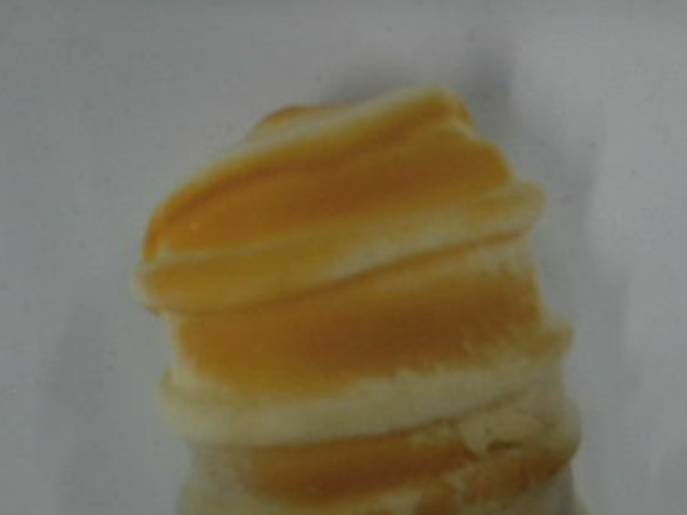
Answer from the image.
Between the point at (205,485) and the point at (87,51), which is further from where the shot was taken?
the point at (87,51)

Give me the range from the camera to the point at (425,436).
about 116 millimetres

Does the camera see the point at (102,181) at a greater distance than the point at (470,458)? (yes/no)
yes

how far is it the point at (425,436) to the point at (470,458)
about 7 millimetres

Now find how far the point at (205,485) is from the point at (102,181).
about 59 millimetres

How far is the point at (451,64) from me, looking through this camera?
about 148 millimetres

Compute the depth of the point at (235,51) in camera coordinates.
about 147 millimetres

